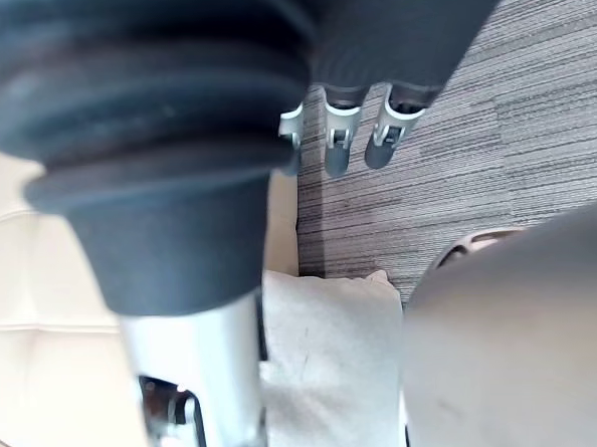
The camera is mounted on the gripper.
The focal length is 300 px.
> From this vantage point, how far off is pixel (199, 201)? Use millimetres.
around 59 mm
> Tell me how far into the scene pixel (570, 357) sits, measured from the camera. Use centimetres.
around 10.1 cm
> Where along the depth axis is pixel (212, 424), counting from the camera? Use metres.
around 0.071 m
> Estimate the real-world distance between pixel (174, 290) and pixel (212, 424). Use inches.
around 1.4 in
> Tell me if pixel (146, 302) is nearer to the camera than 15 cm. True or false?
true
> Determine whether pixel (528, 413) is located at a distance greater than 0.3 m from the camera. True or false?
false
